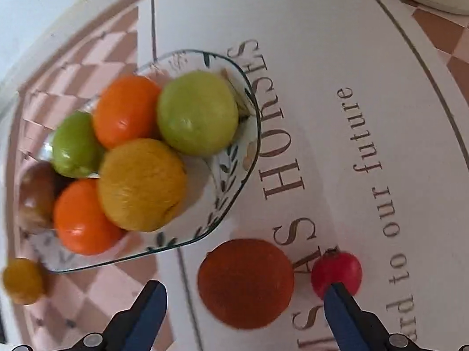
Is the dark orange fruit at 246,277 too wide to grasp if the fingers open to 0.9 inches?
yes
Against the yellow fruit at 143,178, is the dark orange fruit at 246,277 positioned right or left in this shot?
right
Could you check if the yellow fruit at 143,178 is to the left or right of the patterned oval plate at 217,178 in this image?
left
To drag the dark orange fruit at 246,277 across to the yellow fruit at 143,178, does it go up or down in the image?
up
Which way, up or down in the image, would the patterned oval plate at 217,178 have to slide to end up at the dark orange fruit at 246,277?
down
